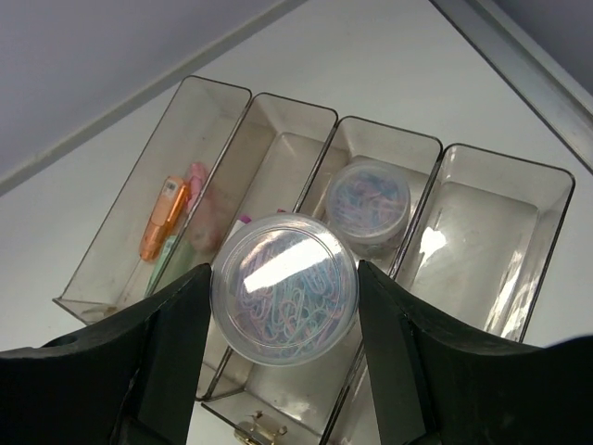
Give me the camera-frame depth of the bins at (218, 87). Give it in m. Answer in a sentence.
The z-distance from the camera to the bins at (218, 87) is 0.331 metres.
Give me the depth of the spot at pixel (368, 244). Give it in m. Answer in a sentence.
The z-distance from the camera to the spot at pixel (368, 244) is 0.256 metres.
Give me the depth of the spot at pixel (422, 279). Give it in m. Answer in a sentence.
The z-distance from the camera to the spot at pixel (422, 279) is 0.280 metres.
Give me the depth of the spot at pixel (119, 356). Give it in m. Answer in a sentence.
The z-distance from the camera to the spot at pixel (119, 356) is 0.071 metres.
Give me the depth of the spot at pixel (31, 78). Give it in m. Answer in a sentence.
The z-distance from the camera to the spot at pixel (31, 78) is 0.390 metres.
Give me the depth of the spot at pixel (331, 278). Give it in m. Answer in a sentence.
The z-distance from the camera to the spot at pixel (331, 278) is 0.141 metres.
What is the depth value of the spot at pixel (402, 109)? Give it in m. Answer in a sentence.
By my estimate, the spot at pixel (402, 109) is 0.333 metres from the camera.
